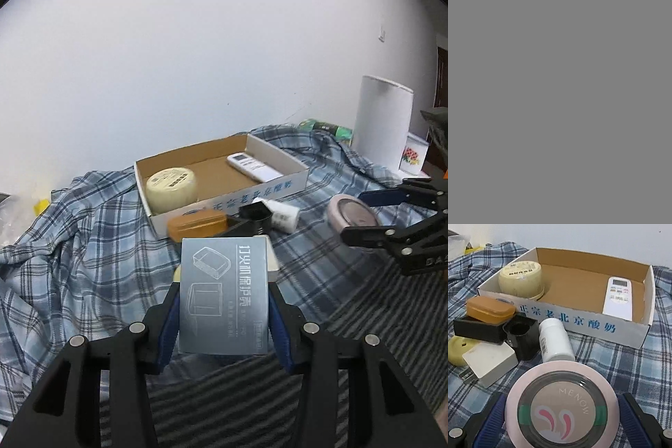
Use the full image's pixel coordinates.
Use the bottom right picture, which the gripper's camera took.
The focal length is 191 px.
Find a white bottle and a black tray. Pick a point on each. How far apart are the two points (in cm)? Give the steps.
White bottle: at (555, 341), depth ≈ 19.0 cm
Black tray: at (479, 329), depth ≈ 19.5 cm
Offset in the image plane ≈ 8.4 cm
Depth offset = 19.5 - 19.0 = 0.5 cm
Distance = √(offset in the image plane² + depth offset²) = √(8.4² + 0.5²) = 8.4 cm
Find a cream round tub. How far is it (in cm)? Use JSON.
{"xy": [521, 280], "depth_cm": 25.4}
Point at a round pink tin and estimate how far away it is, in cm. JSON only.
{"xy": [561, 415], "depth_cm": 10.9}
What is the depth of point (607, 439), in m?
0.10
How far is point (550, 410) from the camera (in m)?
0.11
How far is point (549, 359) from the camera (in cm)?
18.0
